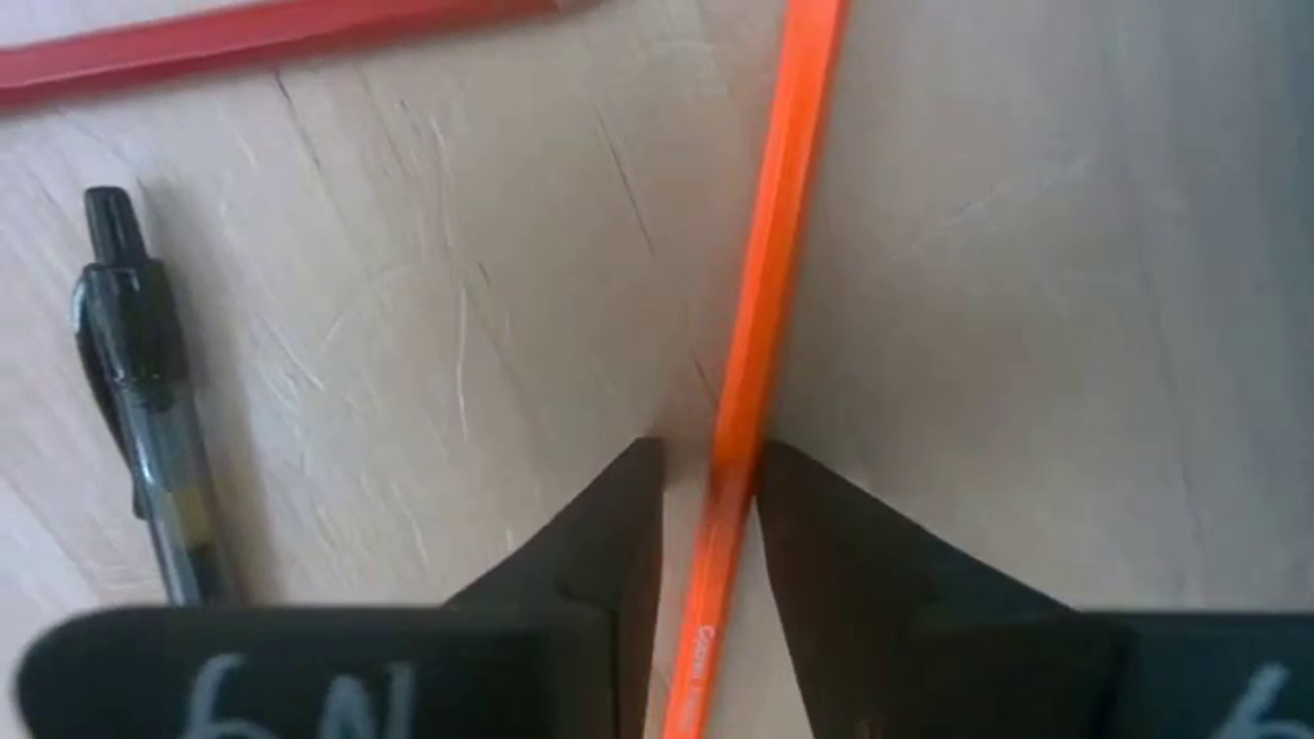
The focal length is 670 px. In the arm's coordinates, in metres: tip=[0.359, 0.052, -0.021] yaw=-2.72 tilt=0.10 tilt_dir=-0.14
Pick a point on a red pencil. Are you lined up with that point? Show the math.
Red pencil: at (267, 37)
Where the gripper would land: (717, 478)
Gap right in the image ≈ -0.062 m
Gap up in the image ≈ 0.065 m
Image right, in the arm's axes = (cos(yaw), sin(yaw)) = (cos(-2.72), sin(-2.72)) = (-0.912, -0.409)
Image up, in the arm's axes = (-sin(yaw), cos(yaw)) = (0.409, -0.912)
Move = gap right × image right + gap up × image up = -0.062 × (-0.912, -0.409) + 0.065 × (0.409, -0.912) = (0.083, -0.034) m
Target = tip + move = (0.359, 0.052) + (0.083, -0.034) = (0.442, 0.018) m
Length of the move = √(0.083² + (-0.034)²) = 0.090 m
Lined up (within 0.02 m)? 0.090 ≥ 0.02, so no
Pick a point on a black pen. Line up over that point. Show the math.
Black pen: at (144, 411)
Where the gripper would land: (717, 478)
Gap right in the image ≈ -0.087 m
Gap up in the image ≈ 0.013 m
Image right, in the arm's axes = (cos(yaw), sin(yaw)) = (cos(-2.72), sin(-2.72)) = (-0.912, -0.409)
Image up, in the arm's axes = (-sin(yaw), cos(yaw)) = (0.409, -0.912)
Move = gap right × image right + gap up × image up = -0.087 × (-0.912, -0.409) + 0.013 × (0.409, -0.912) = (0.085, 0.024) m
Target = tip + move = (0.359, 0.052) + (0.085, 0.024) = (0.444, 0.076) m
Length of the move = √(0.085² + 0.024²) = 0.088 m
Lined up to begin with (within 0.02 m)? 0.088 ≥ 0.02, so no
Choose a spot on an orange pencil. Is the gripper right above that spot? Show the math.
Orange pencil: at (791, 185)
Where the gripper would land: (717, 478)
Gap right in the image ≈ 0.007 m
Gap up in the image ≈ 0.046 m
Image right, in the arm's axes = (cos(yaw), sin(yaw)) = (cos(-2.72), sin(-2.72)) = (-0.912, -0.409)
Image up, in the arm's axes = (-sin(yaw), cos(yaw)) = (0.409, -0.912)
Move = gap right × image right + gap up × image up = 0.007 × (-0.912, -0.409) + 0.046 × (0.409, -0.912) = (0.012, -0.045) m
Target = tip + move = (0.359, 0.052) + (0.012, -0.045) = (0.371, 0.007) m
Length of the move = √(0.012² + (-0.045)²) = 0.047 m
Lined up (within 0.02 m)? 0.047 ≥ 0.02, so no
